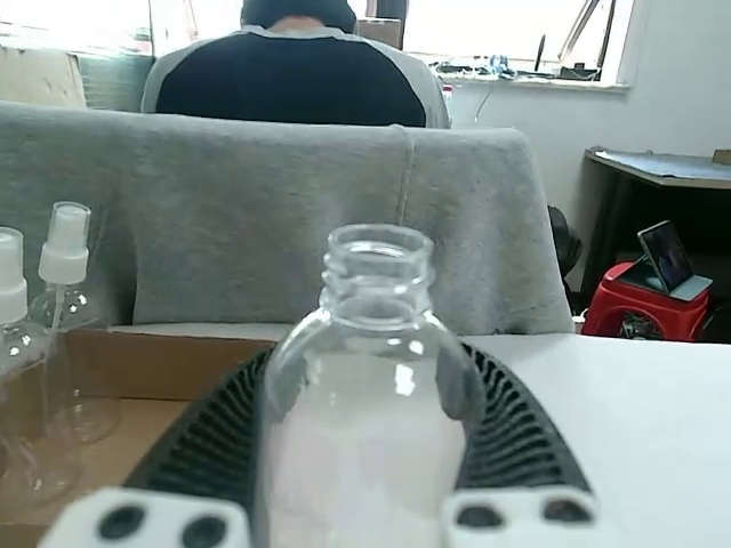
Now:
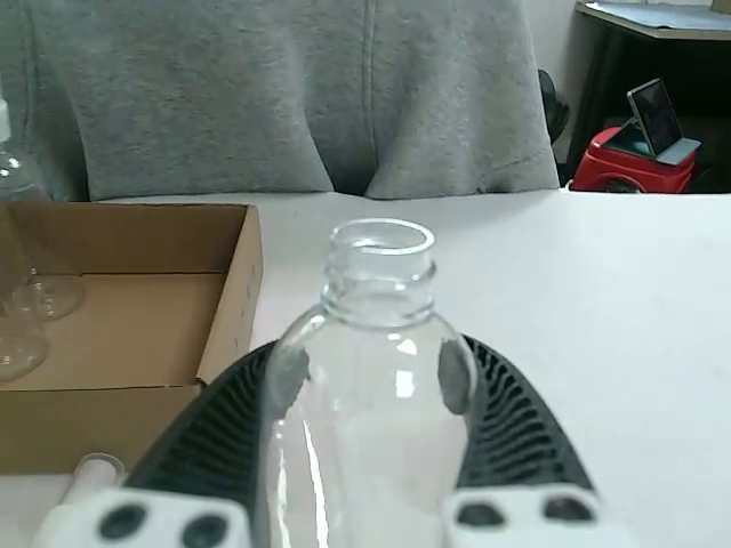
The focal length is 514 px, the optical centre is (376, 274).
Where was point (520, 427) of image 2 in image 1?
on the gripper
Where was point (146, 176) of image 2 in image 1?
[190, 307]
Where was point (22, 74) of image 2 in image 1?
[95, 218]
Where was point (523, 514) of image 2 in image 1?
on the gripper
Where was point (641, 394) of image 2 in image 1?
out of view
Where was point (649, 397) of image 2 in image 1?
out of view
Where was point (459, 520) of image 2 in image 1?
on the gripper
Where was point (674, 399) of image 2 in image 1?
out of view
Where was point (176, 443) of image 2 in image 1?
on the gripper
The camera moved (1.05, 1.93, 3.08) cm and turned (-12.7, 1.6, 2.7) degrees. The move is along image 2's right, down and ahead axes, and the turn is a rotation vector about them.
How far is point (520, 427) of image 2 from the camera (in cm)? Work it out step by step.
In image 1: it moves with the camera, so can't triangulate
Depth ≈ 9.6 cm
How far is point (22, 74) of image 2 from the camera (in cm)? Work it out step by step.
In image 1: (95, 218)
Lens distortion: small
With the camera's turn undone = (95, 218) rotated by (12.7, -1.6, -2.7) degrees = (57, 111)
Disparity in y = 111 - 74 = 37 px
Pixels from centre = 111 - 274 = -163 px
Depth = (focal length × move down - pixels from centre × move ahead) / disparity = (514 × 1.93 - (-163) × 3.08) / 37 = (992.02 - (-502.04)) / 37 = 1494.06 / 37 = 40.4 cm
